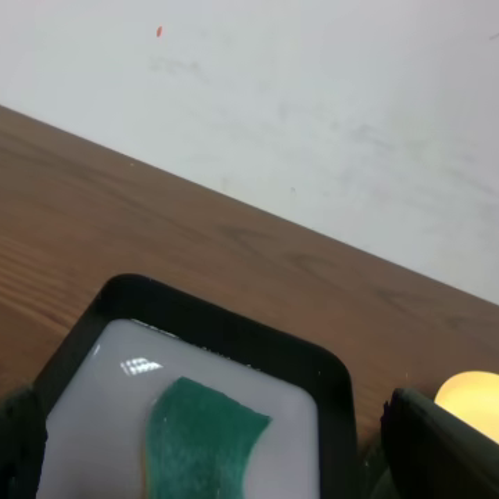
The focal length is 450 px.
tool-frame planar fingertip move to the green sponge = 0.6 cm to the left, 13.0 cm down
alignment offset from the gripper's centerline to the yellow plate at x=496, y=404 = 23.1 cm to the right, 20.2 cm down
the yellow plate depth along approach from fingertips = 20.3 cm
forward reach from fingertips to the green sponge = 11.2 cm
